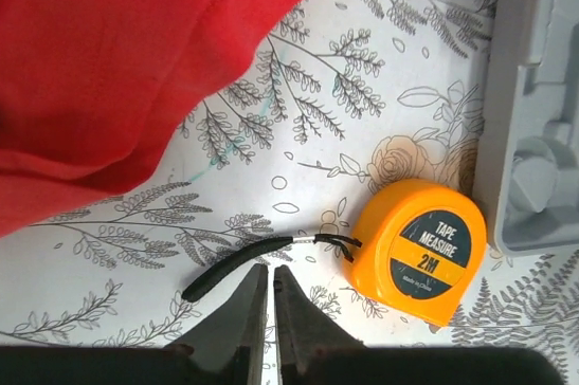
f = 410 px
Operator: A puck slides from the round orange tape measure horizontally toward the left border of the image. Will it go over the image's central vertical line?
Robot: yes
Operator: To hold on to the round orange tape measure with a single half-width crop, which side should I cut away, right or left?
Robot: left
